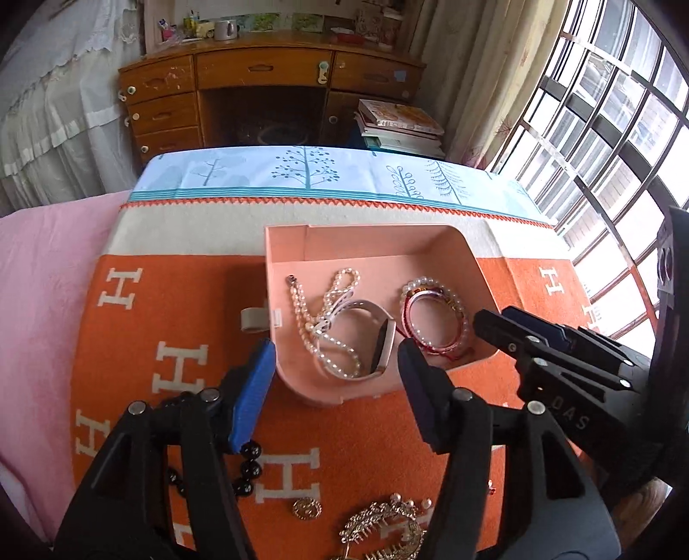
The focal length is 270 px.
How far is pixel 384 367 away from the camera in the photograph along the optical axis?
0.572ft

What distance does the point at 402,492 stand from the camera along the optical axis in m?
0.142

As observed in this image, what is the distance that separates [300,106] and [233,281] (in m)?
1.154

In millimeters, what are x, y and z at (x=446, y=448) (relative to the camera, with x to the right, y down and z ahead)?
(32, 53, 61)

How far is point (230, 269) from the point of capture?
22.6 centimetres

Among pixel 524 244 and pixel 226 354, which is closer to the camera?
pixel 226 354

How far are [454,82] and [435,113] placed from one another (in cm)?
15.2

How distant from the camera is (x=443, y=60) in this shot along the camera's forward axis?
676 mm

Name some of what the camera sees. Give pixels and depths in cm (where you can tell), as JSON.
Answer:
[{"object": "barred window", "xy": [612, 129]}, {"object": "wooden desk", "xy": [267, 78], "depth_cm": 74.0}, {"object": "pink box", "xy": [379, 246], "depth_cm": 24.2}, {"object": "small gold brooch", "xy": [307, 509]}, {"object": "pale watch", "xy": [370, 340], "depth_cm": 20.7}, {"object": "pearl necklace", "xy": [319, 328]}]

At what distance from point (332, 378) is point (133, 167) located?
1.401 metres

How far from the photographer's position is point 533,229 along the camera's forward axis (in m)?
0.342

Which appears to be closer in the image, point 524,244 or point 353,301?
point 353,301

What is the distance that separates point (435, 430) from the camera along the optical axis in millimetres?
66

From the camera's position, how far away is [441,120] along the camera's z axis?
0.778 meters

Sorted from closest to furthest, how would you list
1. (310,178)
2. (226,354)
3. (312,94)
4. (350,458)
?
(350,458) < (226,354) < (310,178) < (312,94)

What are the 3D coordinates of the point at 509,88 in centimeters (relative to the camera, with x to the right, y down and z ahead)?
(41.4, -44.1, 42.4)

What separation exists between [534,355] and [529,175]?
856 millimetres

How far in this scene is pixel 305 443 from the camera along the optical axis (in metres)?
0.158
